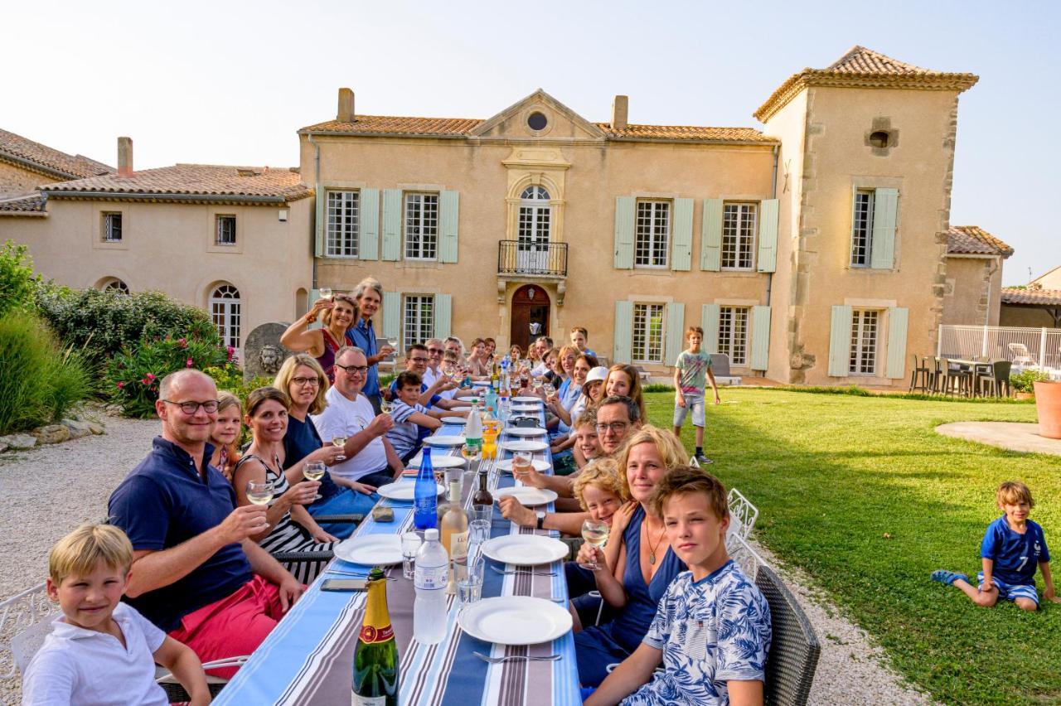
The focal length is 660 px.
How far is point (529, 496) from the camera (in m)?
3.535
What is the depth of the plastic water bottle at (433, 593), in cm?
198.4
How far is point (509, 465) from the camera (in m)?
4.264
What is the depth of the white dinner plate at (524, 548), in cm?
268.9
